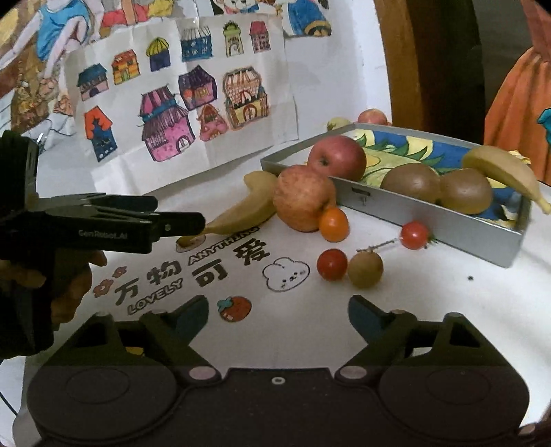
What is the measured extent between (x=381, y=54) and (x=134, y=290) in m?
0.631

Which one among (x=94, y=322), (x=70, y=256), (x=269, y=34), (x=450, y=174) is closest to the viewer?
(x=94, y=322)

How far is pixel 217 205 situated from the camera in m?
0.362

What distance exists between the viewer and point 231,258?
0.254 metres

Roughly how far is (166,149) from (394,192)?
0.319 metres

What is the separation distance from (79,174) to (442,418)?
436 mm

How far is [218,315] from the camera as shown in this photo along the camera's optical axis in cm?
19.7

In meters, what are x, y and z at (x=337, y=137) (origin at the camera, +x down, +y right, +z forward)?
(-0.117, 0.070, 0.283)

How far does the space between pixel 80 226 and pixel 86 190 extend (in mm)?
258

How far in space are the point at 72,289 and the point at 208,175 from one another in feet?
0.968

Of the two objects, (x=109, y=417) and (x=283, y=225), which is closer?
(x=109, y=417)

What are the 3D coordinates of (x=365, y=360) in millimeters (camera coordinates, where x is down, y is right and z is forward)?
(33, 23, 60)

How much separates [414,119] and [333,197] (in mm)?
395

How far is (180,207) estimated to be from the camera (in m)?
0.382

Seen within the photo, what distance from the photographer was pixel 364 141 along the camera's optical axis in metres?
0.469

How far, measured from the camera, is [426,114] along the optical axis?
0.451m

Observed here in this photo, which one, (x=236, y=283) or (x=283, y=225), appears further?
(x=283, y=225)

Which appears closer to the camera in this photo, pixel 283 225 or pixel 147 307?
pixel 147 307

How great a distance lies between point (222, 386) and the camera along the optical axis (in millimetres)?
50

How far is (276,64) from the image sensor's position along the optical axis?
1.265 feet

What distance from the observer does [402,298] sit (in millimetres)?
173

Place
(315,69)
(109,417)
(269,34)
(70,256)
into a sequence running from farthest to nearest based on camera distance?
1. (315,69)
2. (269,34)
3. (70,256)
4. (109,417)

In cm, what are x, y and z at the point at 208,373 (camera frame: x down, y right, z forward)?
(3.3, -1.7, 5.4)
